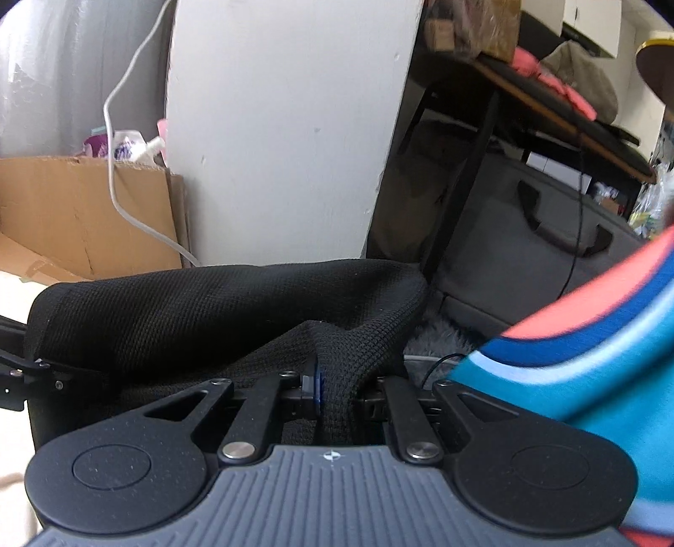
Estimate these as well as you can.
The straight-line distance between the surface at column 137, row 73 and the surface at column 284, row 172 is 0.546m.
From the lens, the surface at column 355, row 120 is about 0.248m away.
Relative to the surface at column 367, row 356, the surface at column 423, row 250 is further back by 0.416m.
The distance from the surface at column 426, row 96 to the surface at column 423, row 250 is 0.380m.
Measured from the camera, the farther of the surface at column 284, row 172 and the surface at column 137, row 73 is the surface at column 137, row 73.
